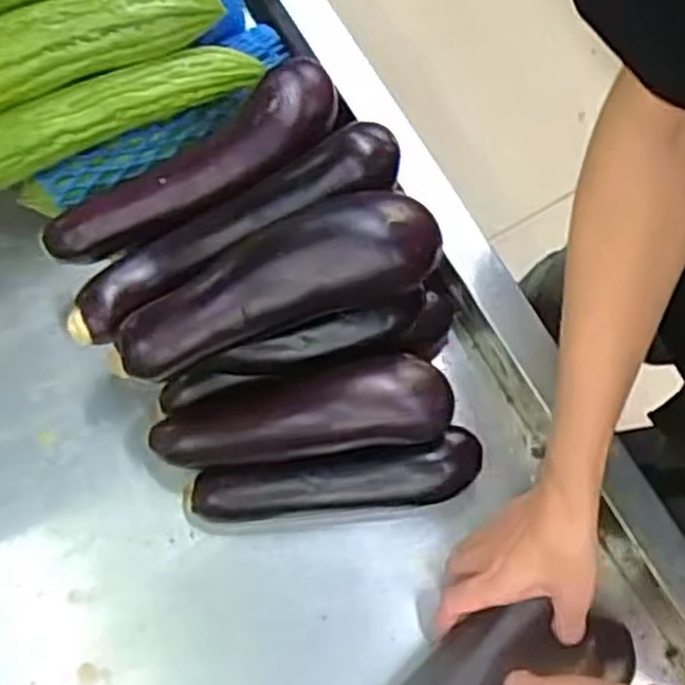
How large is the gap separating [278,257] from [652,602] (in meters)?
0.38

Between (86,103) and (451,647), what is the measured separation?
463 mm

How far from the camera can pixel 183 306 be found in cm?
54.0

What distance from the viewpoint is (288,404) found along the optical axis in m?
0.58

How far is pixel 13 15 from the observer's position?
60.4cm

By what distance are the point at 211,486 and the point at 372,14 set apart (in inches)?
58.00

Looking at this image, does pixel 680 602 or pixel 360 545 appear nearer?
pixel 680 602

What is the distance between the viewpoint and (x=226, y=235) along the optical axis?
580mm

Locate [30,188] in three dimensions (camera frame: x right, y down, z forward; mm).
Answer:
(-238, -119, 651)

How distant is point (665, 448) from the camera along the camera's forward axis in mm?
656

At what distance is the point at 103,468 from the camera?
2.116 ft

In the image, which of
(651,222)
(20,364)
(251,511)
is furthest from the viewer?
(20,364)

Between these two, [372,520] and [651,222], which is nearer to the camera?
[651,222]

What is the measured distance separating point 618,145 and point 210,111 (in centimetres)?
38.3

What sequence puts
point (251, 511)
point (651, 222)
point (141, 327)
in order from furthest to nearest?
point (251, 511), point (141, 327), point (651, 222)

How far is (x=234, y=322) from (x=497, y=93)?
1607 millimetres

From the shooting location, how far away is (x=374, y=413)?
1.834ft

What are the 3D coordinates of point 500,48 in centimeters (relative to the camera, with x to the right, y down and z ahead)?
(37.3, -69.7, 189.9)

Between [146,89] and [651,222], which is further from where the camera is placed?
[146,89]

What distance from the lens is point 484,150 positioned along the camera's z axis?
200.3 centimetres

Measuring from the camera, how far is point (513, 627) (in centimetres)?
55.6

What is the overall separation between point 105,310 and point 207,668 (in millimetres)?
258

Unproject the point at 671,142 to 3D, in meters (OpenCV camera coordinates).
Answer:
(0.160, -0.097, 0.386)
